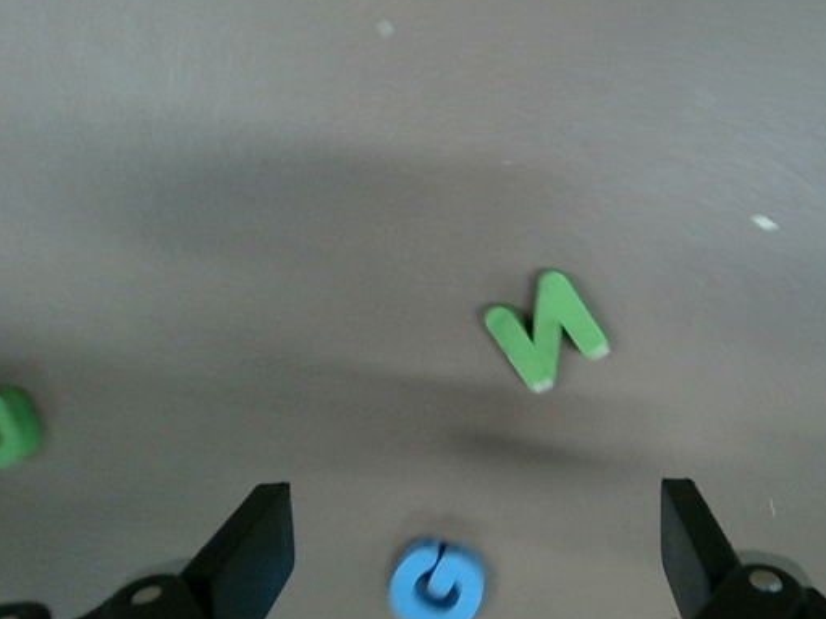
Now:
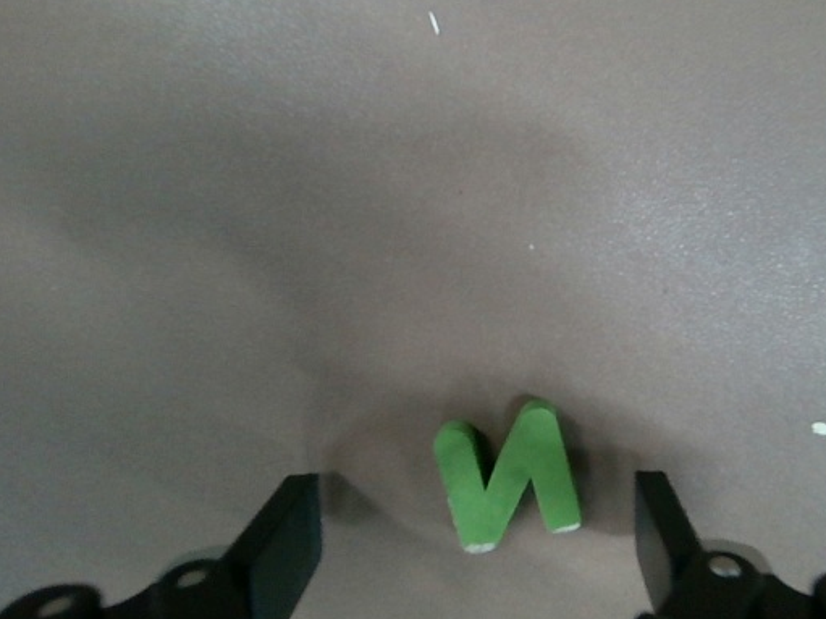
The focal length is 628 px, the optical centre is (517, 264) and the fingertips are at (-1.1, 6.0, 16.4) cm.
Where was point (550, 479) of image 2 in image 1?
[575, 320]
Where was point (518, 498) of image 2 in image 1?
[558, 342]
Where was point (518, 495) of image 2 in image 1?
[557, 340]
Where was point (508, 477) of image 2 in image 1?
[546, 329]
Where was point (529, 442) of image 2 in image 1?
[552, 298]
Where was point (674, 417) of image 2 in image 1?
[652, 250]
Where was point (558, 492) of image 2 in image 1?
[584, 327]
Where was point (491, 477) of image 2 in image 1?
[534, 333]
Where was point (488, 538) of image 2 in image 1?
[546, 377]
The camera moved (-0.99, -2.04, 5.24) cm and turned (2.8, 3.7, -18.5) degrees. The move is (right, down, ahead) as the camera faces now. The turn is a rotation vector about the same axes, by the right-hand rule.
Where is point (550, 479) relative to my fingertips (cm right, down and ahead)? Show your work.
Same point in image 1: (575, 320)
Lens distortion: small
Without the rotation = (575, 320) rotated by (-2.8, -3.7, 18.5) degrees = (509, 359)
Disparity in y = 359 - 479 = -120 px
Pixels from centre = 359 - 264 = 95 px
Depth = (focal length * move down - pixels from centre * move ahead) / disparity = (628 * (-2.04) - 95 * 5.24) / (-120) = (-1281.12 - 497.8) / (-120) = -1778.92 / (-120) = 14.8 cm
Right of the camera = (x - centre x) * depth / focal length = (550 - 517) * 14.8 / 628 = 0.8 cm
Down from the camera = (y - centre y) * depth / focal length = (479 - 264) * 14.8 / 628 = 5.1 cm
Offset = (right, down, depth) - fingertips = (0.8, 5.1, 14.8) - (-1.1, 6.0, 16.4) = (1.9, -0.9, -1.6) cm
If I closed now, would that point be between the fingertips? maybe
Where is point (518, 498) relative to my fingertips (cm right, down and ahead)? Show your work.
Same point in image 1: (558, 342)
Lens distortion: small
Without the rotation = (558, 342) rotated by (-2.8, -3.7, 18.5) degrees = (486, 375)
Disparity in y = 375 - 498 = -123 px
Pixels from centre = 375 - 264 = 111 px
Depth = (focal length * move down - pixels from centre * move ahead) / disparity = (628 * (-2.04) - 111 * 5.24) / (-123) = (-1281.12 - 581.64) / (-123) = -1862.76 / (-123) = 15.1 cm
Right of the camera = (x - centre x) * depth / focal length = (518 - 517) * 15.1 / 628 = 0.0 cm
Down from the camera = (y - centre y) * depth / focal length = (498 - 264) * 15.1 / 628 = 5.6 cm
Offset = (right, down, depth) - fingertips = (0.0, 5.6, 15.1) - (-1.1, 6.0, 16.4) = (1.1, -0.4, -1.3) cm
If I closed now, would that point be between the fingertips? yes
